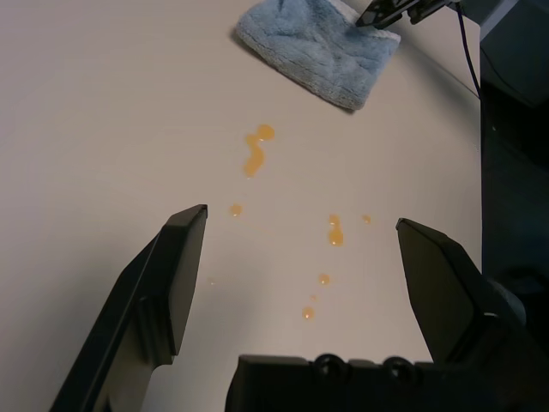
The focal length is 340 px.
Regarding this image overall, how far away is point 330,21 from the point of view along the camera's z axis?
0.356 m

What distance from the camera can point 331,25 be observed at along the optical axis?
356mm

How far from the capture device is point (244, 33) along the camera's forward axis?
327mm

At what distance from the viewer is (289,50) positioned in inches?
13.05

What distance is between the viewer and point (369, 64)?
0.348m

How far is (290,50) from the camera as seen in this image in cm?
33.2

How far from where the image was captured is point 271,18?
33.3 centimetres
